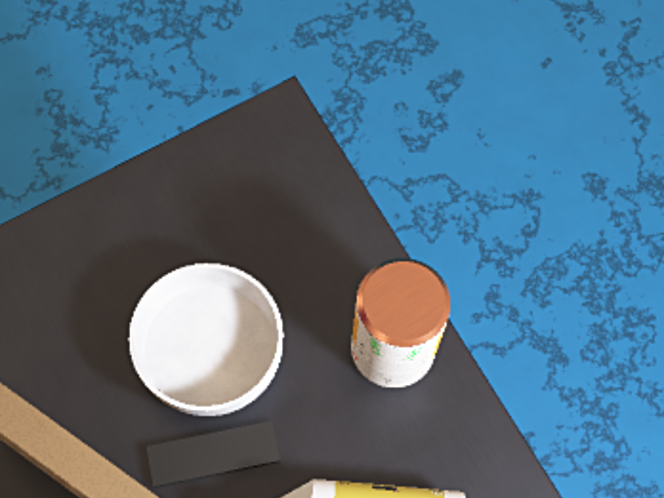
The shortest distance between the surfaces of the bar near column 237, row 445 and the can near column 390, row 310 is 80 mm.
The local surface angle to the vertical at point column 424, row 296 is 90 deg.
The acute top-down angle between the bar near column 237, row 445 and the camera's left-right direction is 12 deg.
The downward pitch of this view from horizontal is 69 deg.
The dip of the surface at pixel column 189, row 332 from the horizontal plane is 0 deg.
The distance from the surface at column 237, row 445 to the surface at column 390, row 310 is 175 mm.
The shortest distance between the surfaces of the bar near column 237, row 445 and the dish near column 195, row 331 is 12 mm.
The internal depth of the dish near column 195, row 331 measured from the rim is 34 mm.
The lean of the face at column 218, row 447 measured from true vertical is 90 deg.
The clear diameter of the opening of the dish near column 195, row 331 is 110 mm.
